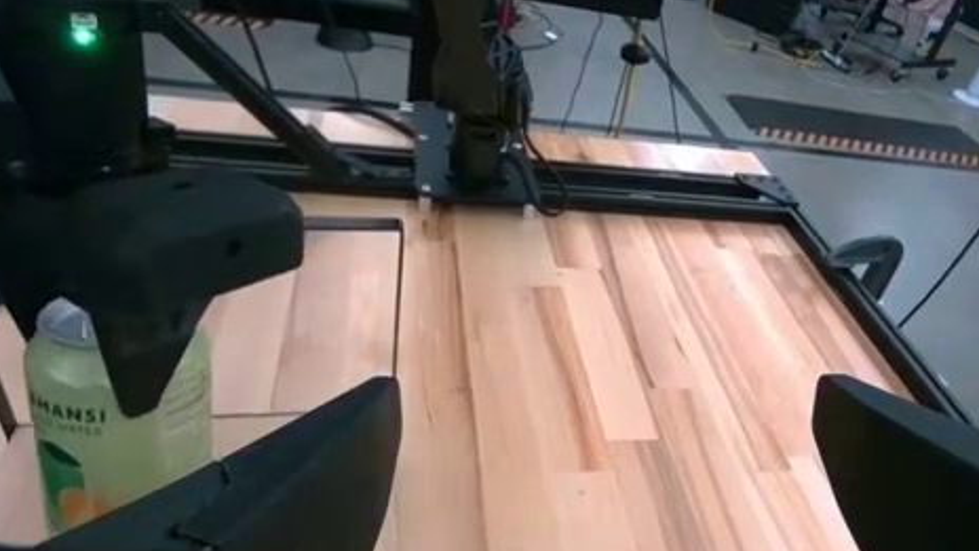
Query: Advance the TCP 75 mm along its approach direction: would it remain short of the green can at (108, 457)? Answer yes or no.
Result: Yes.
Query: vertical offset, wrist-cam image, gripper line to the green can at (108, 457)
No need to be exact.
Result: 97 mm down.
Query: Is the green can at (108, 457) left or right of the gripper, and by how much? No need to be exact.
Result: 180 mm to the left.
